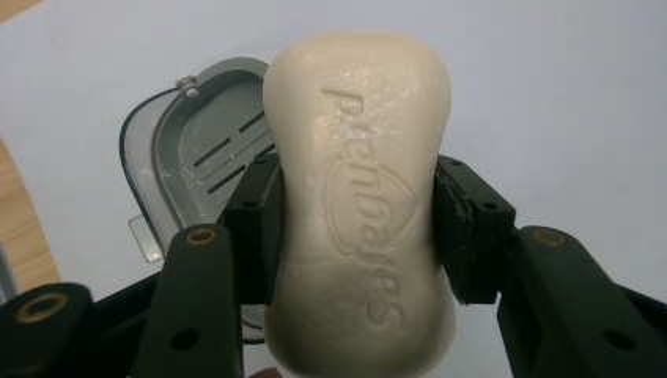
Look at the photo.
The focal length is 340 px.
Input: In terms of distance from the camera, does the spot at pixel <619, 221> exceed the spot at pixel <323, 155>?
Output: yes
Input: what is distance of the spot at pixel <280, 263> to the camera
(Unit: centimetres)
Output: About 8.6 centimeters.
Input: Distance between the soap dish at <200, 158> and the spot at pixel <280, 263> please
(Unit: centimetres)
Output: About 10.7 centimeters.
Input: What's the depth of the soap dish at <200, 158> in this frame? (Unit: centimetres)
Output: The soap dish at <200, 158> sits about 17.2 centimeters away.
